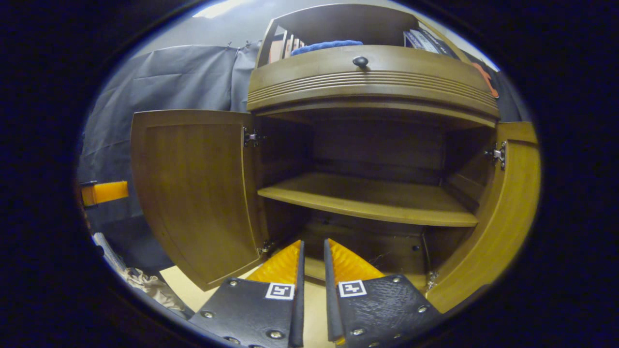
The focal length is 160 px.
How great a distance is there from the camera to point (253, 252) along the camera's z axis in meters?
0.410

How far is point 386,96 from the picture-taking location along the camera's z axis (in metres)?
0.194

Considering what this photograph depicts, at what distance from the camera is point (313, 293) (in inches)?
14.02

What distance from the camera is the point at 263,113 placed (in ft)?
1.058

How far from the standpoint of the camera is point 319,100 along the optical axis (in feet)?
0.816

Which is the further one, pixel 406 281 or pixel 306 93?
pixel 306 93

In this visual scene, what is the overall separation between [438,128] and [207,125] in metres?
0.688

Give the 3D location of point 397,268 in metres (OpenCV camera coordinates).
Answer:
(0.296, 0.354, 0.383)

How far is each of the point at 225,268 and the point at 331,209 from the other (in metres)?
0.368

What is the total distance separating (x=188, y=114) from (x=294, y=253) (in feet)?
1.063

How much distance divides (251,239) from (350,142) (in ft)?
1.681

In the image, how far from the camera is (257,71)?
0.300 meters

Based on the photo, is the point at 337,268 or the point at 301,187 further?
the point at 301,187

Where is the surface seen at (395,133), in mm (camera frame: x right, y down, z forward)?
(304, -181, 479)

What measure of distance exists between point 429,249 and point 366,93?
0.601 metres

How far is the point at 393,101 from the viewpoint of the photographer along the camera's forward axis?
192mm

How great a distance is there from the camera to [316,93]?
0.789 ft

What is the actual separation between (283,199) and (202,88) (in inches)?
33.62

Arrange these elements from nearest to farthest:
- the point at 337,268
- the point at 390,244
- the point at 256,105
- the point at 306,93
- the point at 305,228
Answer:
1. the point at 337,268
2. the point at 306,93
3. the point at 256,105
4. the point at 390,244
5. the point at 305,228

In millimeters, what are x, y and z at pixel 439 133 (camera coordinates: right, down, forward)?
(461, -179, 393)

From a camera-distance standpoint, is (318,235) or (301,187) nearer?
(301,187)

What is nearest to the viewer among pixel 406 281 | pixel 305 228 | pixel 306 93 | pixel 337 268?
pixel 406 281

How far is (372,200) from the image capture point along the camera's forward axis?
328mm
